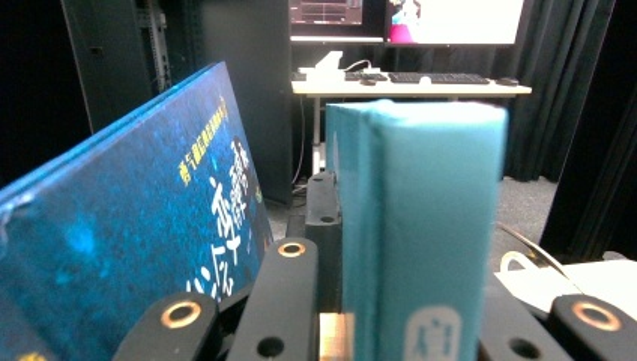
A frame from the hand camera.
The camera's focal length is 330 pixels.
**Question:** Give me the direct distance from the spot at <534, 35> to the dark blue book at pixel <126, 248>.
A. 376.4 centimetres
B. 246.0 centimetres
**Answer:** B. 246.0 centimetres

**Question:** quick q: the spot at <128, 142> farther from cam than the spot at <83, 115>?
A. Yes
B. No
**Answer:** B. No

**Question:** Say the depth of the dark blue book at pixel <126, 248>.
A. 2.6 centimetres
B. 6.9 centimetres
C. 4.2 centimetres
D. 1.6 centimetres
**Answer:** B. 6.9 centimetres

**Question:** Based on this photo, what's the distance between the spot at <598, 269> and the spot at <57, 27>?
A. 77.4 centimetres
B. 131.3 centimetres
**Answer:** B. 131.3 centimetres

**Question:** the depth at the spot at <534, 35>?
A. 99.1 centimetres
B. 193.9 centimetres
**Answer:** B. 193.9 centimetres

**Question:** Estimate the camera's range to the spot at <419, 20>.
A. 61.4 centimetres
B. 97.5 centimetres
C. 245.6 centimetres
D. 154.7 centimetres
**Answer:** D. 154.7 centimetres

